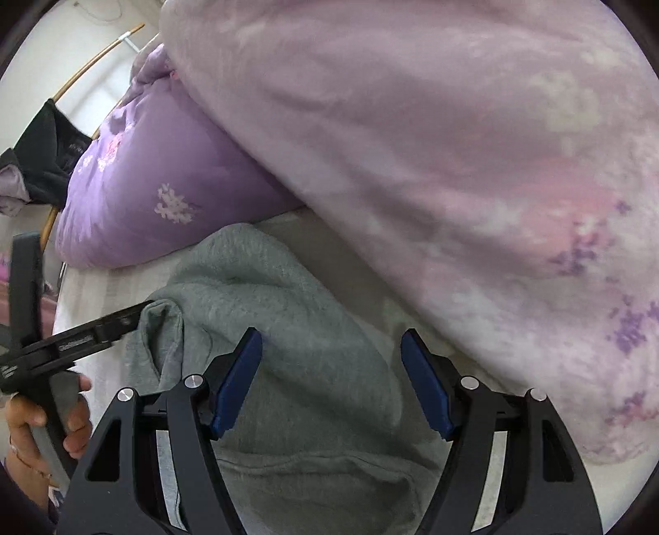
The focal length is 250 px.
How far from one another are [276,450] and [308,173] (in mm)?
139

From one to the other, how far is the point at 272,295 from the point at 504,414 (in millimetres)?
114

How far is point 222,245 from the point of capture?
0.138 metres

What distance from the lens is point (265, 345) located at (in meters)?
0.117

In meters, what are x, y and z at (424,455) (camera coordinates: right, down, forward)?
(0.047, 0.092, 0.093)

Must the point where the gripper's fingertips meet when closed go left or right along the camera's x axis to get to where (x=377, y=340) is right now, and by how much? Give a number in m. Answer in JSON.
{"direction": "right", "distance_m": 0.023}

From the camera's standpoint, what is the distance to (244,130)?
0.101 meters

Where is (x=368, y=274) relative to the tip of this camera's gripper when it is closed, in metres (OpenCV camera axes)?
(0.020, -0.033, 0.006)

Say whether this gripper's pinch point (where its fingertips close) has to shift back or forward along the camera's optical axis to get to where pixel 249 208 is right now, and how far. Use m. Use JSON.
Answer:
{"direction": "forward", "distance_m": 0.034}

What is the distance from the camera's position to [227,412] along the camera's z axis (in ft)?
0.223

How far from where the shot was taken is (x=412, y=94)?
62mm

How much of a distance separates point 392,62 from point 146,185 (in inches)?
7.74

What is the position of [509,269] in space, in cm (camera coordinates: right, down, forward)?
(6.0, 0.0, 6.9)

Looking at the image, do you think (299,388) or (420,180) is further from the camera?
(299,388)

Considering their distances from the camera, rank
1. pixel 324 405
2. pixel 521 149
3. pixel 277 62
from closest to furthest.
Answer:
pixel 521 149
pixel 277 62
pixel 324 405

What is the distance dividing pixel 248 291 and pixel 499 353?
0.400 feet

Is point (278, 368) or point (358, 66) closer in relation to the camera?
point (358, 66)

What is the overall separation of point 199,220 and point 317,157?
0.127 m

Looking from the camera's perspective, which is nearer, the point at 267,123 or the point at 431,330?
the point at 267,123

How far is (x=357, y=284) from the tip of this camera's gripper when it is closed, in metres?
0.031

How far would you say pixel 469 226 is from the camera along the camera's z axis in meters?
0.073

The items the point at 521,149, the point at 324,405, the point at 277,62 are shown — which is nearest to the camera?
the point at 521,149

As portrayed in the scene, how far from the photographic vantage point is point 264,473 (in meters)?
0.102

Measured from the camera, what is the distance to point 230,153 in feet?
0.440

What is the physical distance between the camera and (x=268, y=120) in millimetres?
92

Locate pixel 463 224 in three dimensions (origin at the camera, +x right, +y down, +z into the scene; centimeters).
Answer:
(4.4, -1.4, 7.3)

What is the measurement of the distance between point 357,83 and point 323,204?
0.162 ft
